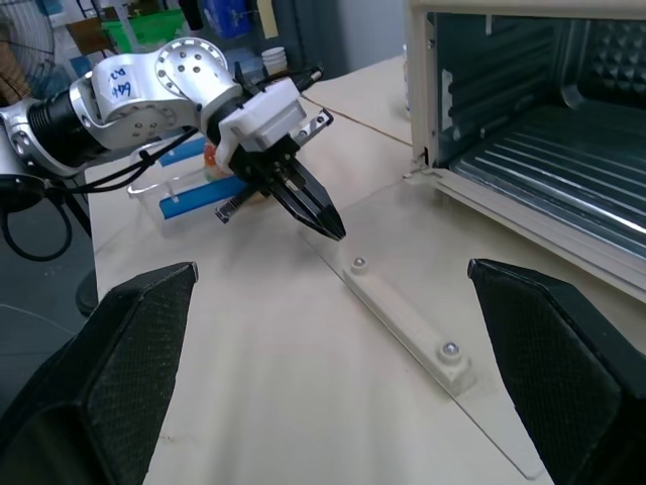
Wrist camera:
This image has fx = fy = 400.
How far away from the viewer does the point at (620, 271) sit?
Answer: 9 in.
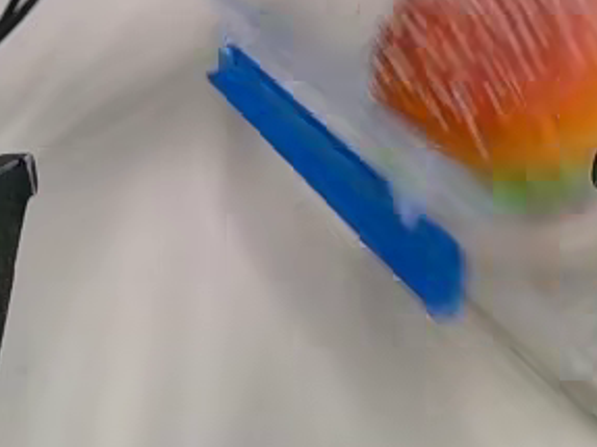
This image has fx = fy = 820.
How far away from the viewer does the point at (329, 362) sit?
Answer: 11 in.
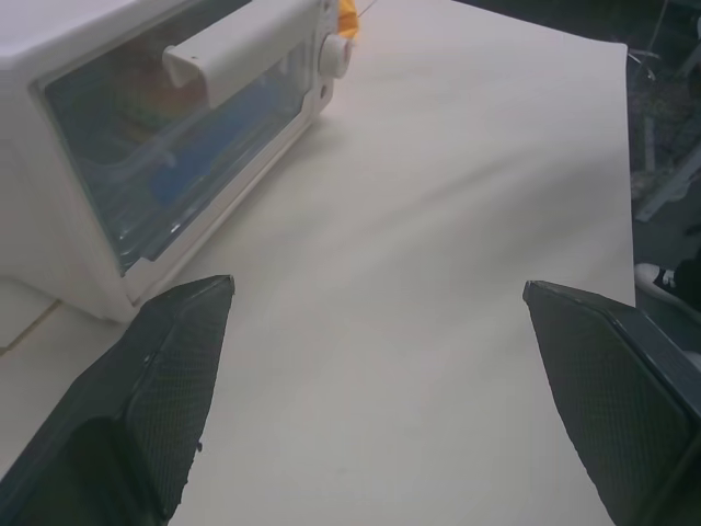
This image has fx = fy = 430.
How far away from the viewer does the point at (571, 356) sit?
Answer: 3 in.
